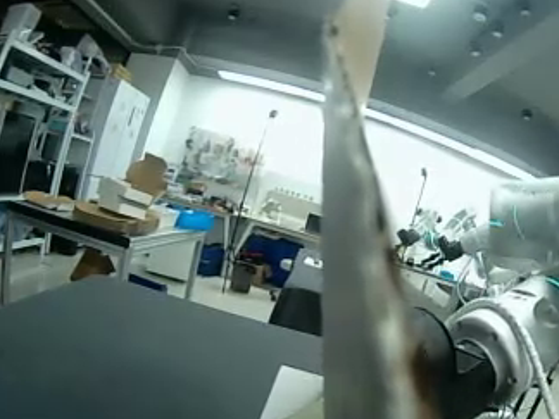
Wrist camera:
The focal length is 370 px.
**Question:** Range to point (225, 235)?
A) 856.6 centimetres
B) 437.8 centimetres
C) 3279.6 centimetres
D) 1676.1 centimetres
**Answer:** B)

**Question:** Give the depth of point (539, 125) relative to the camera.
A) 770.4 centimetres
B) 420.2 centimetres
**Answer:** B)

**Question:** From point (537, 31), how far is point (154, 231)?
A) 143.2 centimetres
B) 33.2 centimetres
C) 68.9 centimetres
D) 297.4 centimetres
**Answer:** D)

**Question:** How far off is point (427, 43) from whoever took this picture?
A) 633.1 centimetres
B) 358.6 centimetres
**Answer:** B)

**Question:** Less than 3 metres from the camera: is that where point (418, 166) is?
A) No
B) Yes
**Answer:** A)

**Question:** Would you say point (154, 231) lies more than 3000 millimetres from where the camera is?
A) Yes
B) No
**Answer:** B)

